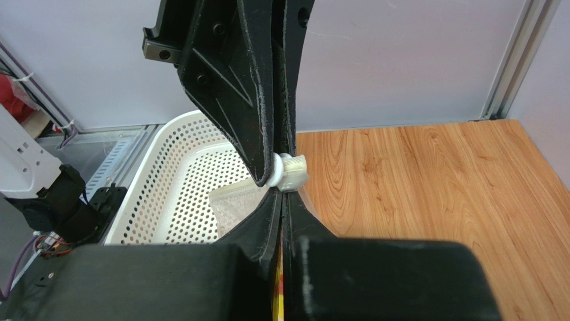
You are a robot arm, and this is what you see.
3D distance between pixel column 128, row 74 and pixel column 526, row 153: 0.795 metres
depth of pixel column 109, row 26: 0.568 metres
distant one of pixel column 128, row 74, pixel column 100, row 133: pixel column 100, row 133
dist pixel column 17, row 88 to pixel column 70, row 161: 0.214 metres
pixel column 70, row 161 camera depth: 0.701 metres
sensor-to-pixel column 339, row 152 distance: 0.560 metres
